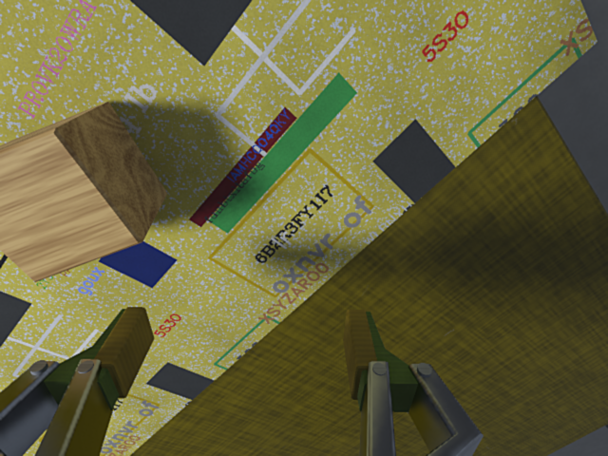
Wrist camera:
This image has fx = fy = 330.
lens-to-block located at (74, 193) distance (mm): 112
the surface at (522, 434) depth beyond the surface at (0, 12) (mm): 253
the surface at (544, 9) depth estimate (mm): 145
